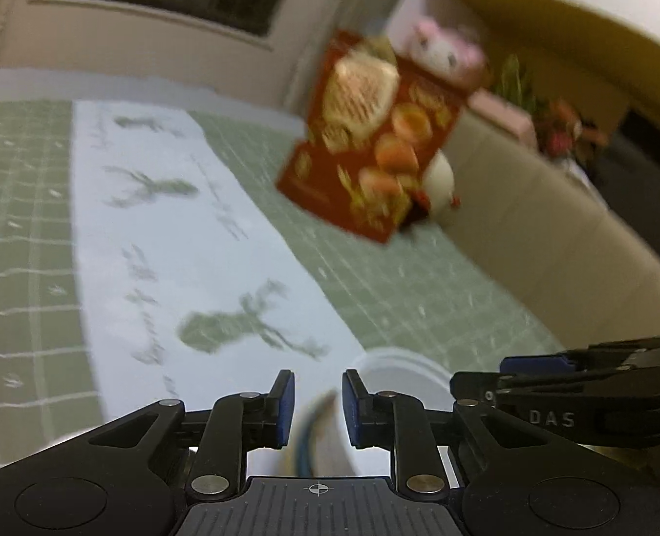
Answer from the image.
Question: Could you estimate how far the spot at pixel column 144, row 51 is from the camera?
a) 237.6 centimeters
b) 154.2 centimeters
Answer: b

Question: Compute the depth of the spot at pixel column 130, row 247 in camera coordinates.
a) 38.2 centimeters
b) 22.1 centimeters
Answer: a

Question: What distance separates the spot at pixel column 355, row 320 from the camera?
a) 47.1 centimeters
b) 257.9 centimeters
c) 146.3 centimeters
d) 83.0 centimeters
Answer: a

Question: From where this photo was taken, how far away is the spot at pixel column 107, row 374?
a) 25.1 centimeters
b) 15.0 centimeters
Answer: a

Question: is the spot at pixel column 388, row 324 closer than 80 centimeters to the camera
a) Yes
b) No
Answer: a

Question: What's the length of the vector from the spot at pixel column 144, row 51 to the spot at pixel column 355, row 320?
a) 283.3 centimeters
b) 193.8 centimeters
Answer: b

